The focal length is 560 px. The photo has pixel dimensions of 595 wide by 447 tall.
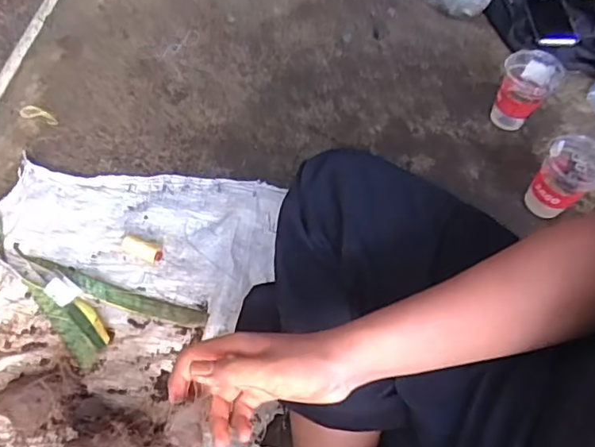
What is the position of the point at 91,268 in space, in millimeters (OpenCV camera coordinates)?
(-286, 63, 757)

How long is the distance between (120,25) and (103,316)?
590 mm

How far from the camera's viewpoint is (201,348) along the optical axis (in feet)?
1.37

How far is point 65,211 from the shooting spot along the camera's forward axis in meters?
0.80

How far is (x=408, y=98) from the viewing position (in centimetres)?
101.0

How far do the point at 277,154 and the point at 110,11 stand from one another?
45.2 cm

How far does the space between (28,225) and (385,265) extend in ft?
1.74

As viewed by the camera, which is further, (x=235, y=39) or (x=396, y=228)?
(x=235, y=39)

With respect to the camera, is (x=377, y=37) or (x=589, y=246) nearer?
(x=589, y=246)

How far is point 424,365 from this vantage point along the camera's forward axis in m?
0.44

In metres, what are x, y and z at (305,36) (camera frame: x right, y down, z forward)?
(0.015, -0.350, 1.047)

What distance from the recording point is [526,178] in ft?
3.05

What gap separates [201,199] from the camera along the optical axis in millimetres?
836

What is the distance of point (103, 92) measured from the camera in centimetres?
93.3

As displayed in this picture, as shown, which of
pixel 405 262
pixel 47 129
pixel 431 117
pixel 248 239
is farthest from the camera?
pixel 431 117

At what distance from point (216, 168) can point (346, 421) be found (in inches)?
19.25

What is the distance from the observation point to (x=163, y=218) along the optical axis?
0.81 m

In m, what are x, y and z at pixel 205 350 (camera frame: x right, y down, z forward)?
(-0.070, 0.096, 0.414)

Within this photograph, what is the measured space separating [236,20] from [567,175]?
2.087ft

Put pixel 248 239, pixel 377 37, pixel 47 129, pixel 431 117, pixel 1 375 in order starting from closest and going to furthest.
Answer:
pixel 1 375, pixel 248 239, pixel 47 129, pixel 431 117, pixel 377 37

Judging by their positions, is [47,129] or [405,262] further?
[47,129]

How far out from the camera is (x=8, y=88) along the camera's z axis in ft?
3.00

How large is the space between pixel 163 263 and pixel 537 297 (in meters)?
0.50
